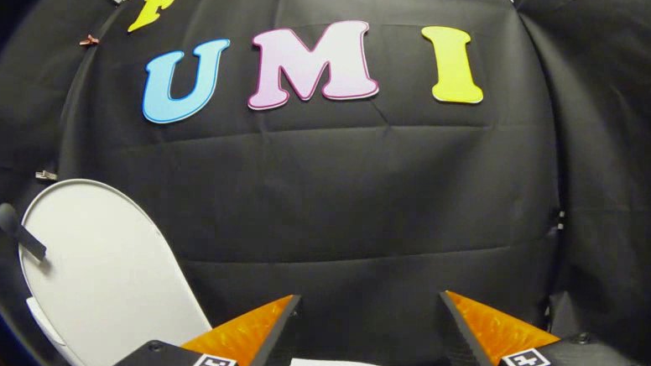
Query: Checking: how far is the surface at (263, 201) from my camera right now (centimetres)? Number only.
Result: 73.0
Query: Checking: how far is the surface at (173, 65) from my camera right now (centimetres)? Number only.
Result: 75.0
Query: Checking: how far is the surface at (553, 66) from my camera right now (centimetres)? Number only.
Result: 56.6
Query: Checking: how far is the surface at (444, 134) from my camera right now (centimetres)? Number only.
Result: 68.0
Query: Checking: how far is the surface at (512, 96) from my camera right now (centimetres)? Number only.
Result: 65.1
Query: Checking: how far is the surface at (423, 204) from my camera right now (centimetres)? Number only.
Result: 68.6
